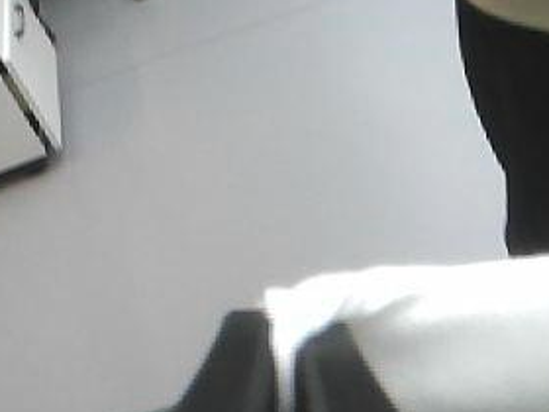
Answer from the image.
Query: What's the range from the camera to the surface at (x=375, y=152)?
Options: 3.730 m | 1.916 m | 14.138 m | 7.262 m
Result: 1.916 m
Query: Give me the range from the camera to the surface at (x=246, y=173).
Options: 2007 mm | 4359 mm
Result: 2007 mm
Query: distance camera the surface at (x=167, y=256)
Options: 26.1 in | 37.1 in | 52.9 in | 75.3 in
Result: 75.3 in
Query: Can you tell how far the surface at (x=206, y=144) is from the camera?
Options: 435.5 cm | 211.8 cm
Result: 211.8 cm
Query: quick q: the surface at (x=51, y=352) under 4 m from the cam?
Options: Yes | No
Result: Yes
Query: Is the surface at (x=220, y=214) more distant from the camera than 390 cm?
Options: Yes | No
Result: No
